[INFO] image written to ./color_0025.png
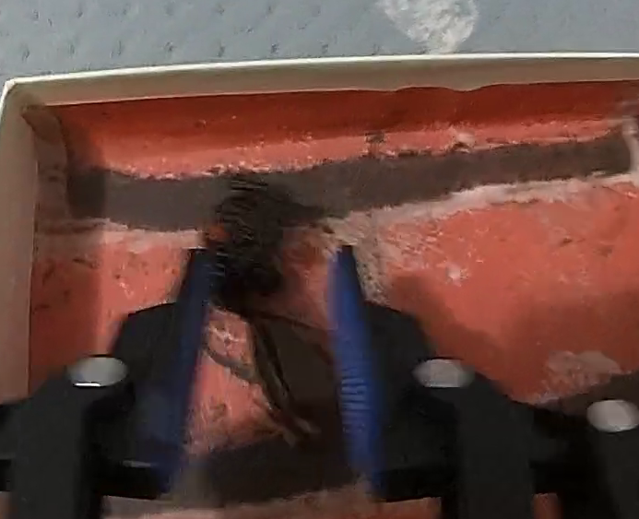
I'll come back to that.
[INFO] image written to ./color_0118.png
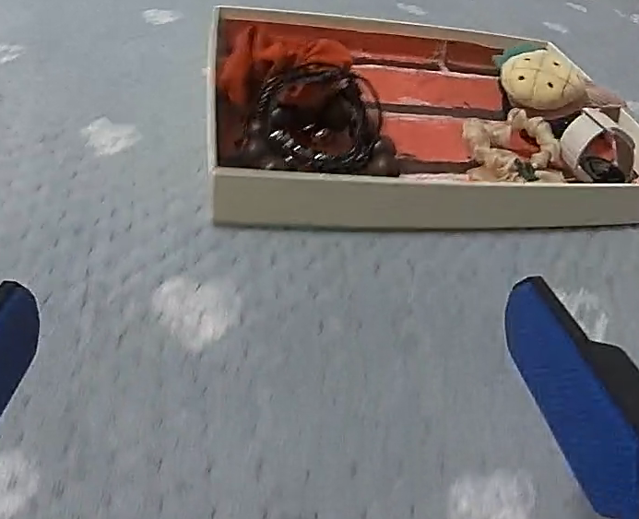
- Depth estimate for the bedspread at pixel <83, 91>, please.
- 37.0 cm
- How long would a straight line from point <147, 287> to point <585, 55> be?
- 56.6 cm
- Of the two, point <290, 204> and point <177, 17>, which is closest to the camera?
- point <290, 204>
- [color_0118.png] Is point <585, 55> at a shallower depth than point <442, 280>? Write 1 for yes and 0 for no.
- 0
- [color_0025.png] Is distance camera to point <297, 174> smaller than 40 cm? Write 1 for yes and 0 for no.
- 1
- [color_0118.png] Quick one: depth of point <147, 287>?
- 25.9 cm
